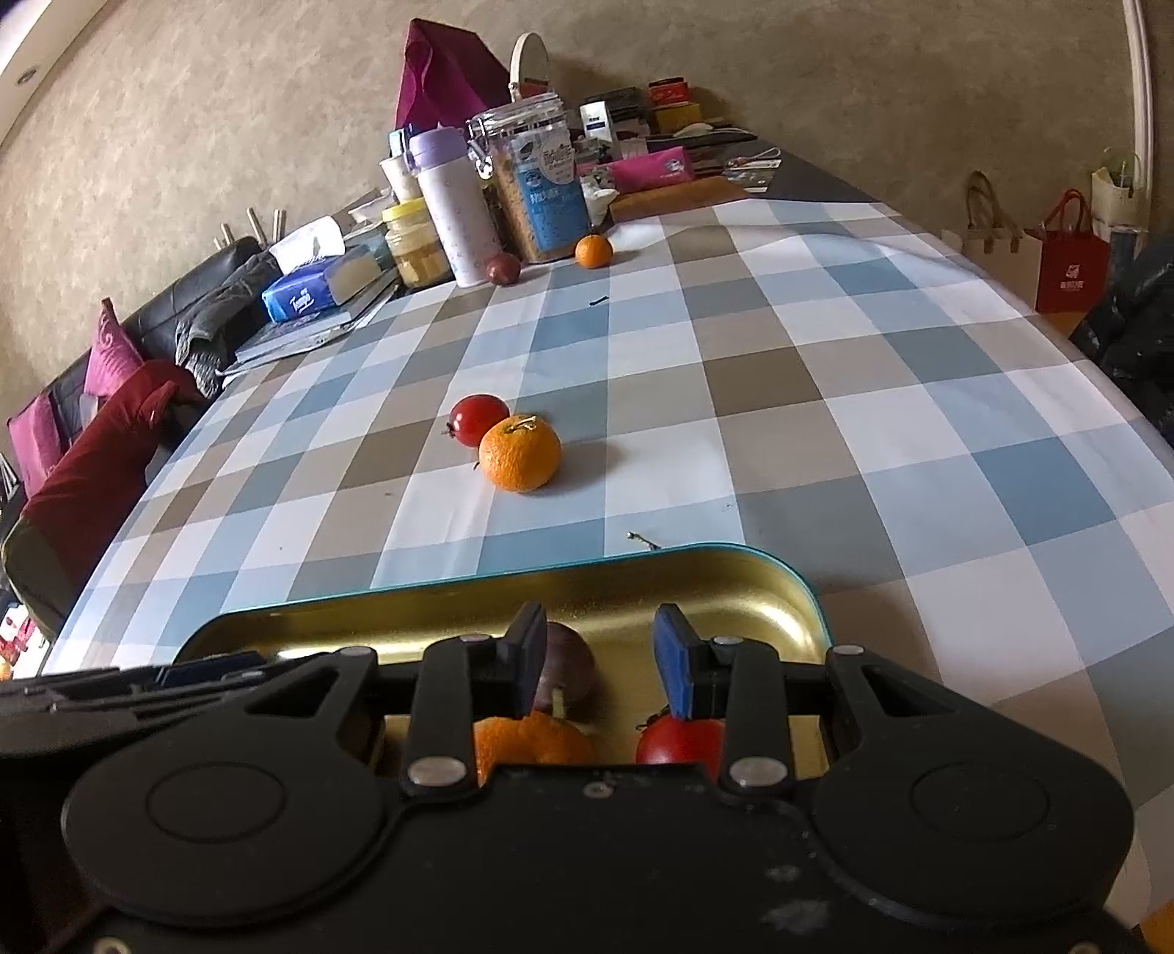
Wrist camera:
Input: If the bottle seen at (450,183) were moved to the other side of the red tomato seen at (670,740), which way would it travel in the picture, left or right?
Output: right
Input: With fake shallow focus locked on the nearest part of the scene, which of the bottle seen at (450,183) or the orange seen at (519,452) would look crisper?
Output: the orange
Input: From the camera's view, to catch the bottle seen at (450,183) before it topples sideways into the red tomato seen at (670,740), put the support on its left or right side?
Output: right
